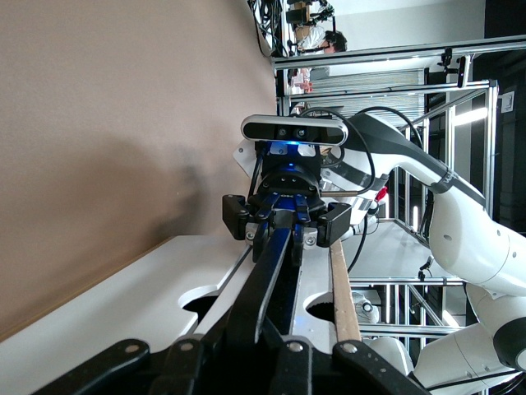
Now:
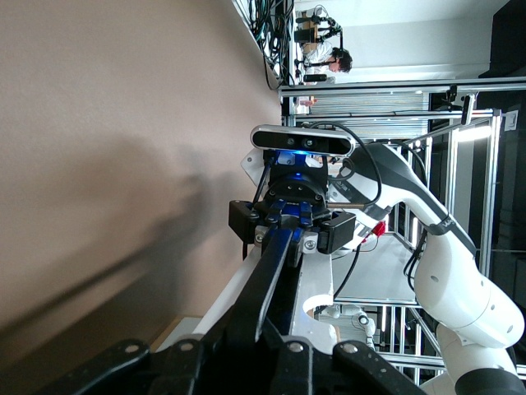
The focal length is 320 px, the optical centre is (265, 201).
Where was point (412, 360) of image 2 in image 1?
[417, 329]
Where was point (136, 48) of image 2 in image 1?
out of view
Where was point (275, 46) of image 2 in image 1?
[266, 13]
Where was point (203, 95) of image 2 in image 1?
[191, 24]
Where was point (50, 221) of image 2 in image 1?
[20, 65]
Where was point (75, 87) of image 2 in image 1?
out of view
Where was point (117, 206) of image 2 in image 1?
[100, 91]
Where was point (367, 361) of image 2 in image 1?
on the gripper
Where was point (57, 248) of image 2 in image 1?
[30, 98]
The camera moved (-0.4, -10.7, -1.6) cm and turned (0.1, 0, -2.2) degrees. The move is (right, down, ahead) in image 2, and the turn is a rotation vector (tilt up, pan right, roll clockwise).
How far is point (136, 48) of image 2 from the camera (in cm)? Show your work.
Match in image 1: out of view, so can't triangulate
Estimated depth ≈ 31.8 cm
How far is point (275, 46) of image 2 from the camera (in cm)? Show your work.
Match in image 1: (266, 13)
Lens distortion: small
Without the rotation = (266, 13) rotated by (-0.1, 0, 2.2) degrees = (273, 14)
Shift in y = 14 - 46 = -32 px
Pixels from centre = 14 - 201 = -187 px
Depth = (focal length · move down - pixels from centre · move ahead) / shift = (320 · (-10.7) - (-187) · (-1.6)) / (-32) = (-3424 - 299.2) / (-32) = -3723.2 / (-32) = 116.3 cm
